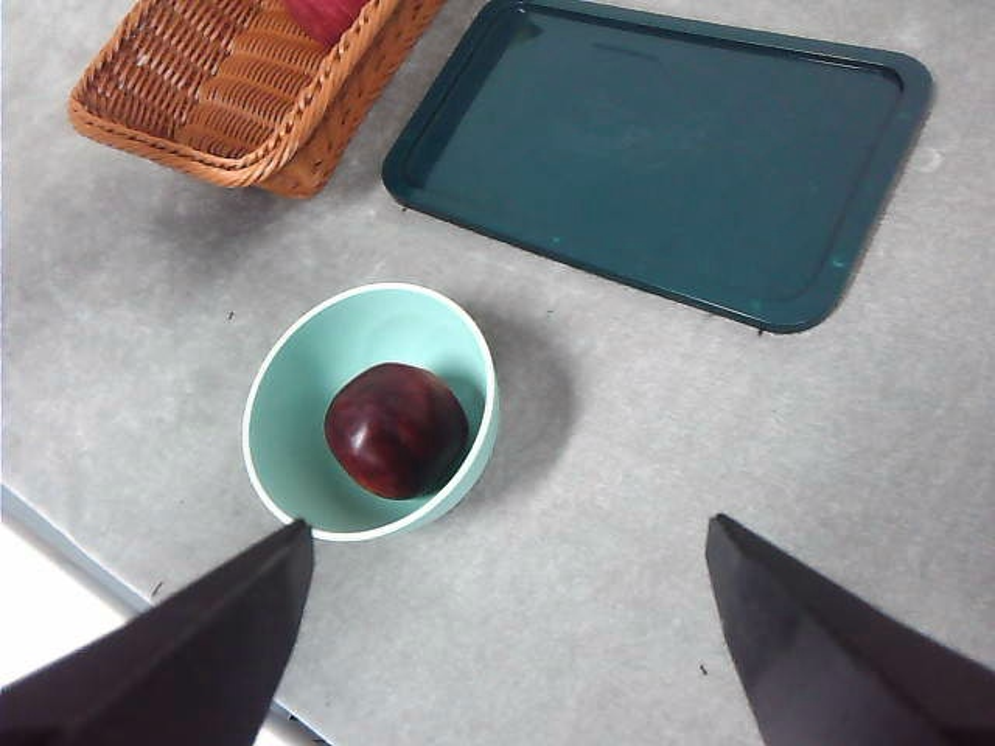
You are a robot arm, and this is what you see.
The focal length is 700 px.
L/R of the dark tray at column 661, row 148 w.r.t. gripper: right
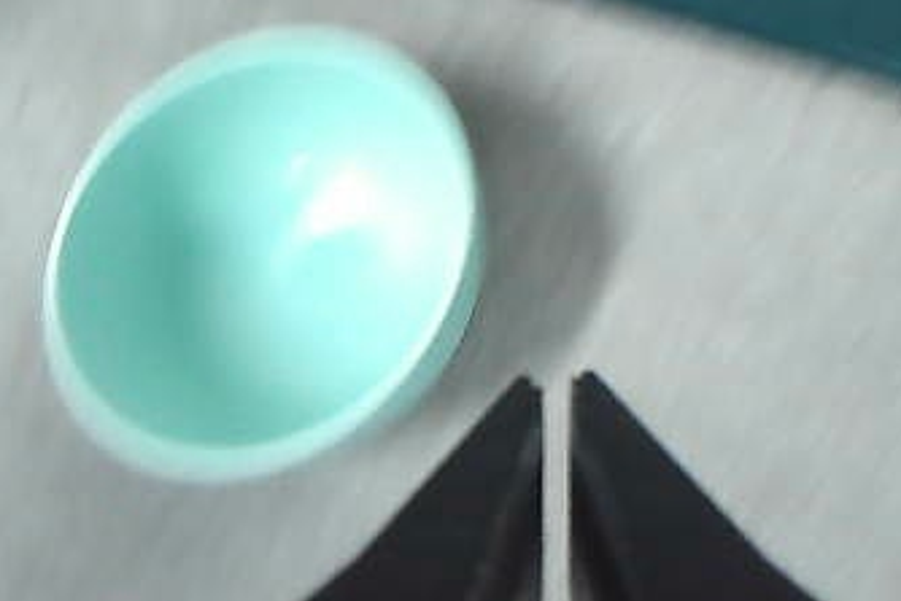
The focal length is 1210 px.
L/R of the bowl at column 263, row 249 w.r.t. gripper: left
